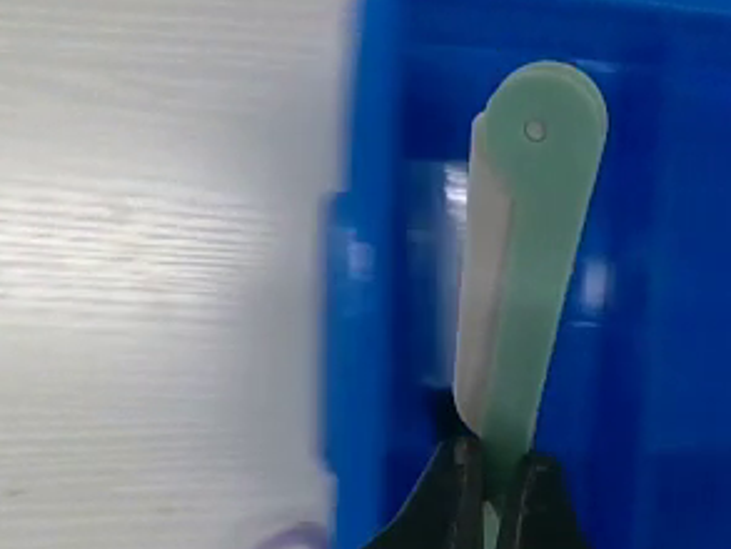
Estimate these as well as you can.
What's the camera's distance to the surface at (193, 56)? Measure in cm. No need to be exact. Just the number.
=> 32
Compared with the surface at (427, 415), is the surface at (353, 288) closer to the camera?
=> Yep.
Estimate the distance from the camera to the surface at (502, 71). Measure in cm. No need to be exact. Just the number.
=> 32
From the surface at (527, 335), how far is the surface at (193, 56)? Measure in cm. No need to be exact. Just the number.
=> 22
Distance from camera to the surface at (687, 253): does it exceed 20 centimetres?
=> Yep.
Could you estimate how much farther the surface at (38, 6) is from the camera than the surface at (527, 335)? Measure in cm. No need to be exact. Just the number.
=> 19
